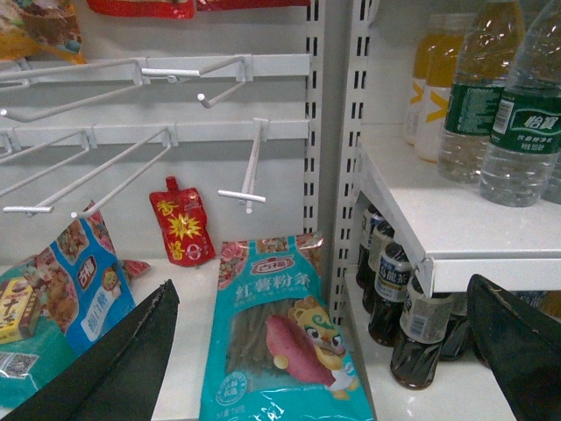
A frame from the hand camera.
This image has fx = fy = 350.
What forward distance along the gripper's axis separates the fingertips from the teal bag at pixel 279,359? About 8.5 in.
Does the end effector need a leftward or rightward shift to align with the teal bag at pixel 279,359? From what I can see, left.
